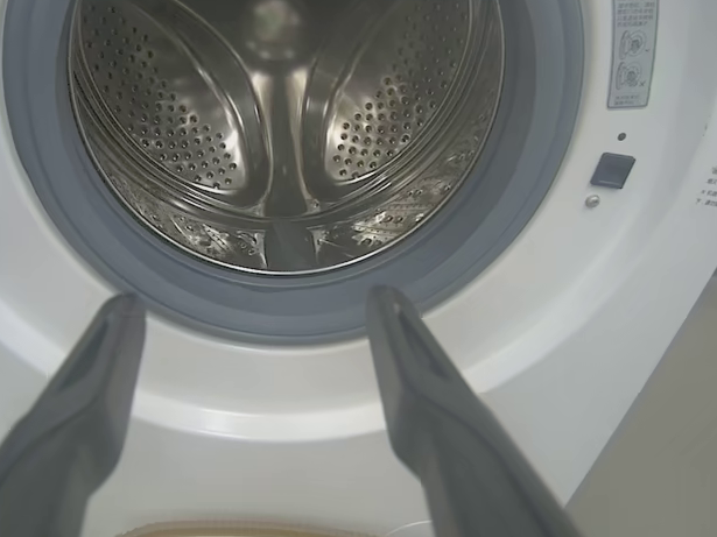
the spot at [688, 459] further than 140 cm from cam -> No.
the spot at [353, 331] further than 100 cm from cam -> No.
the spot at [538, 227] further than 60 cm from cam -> No.
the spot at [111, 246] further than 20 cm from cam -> Yes.
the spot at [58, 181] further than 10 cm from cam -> Yes.
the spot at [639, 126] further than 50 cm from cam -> No.
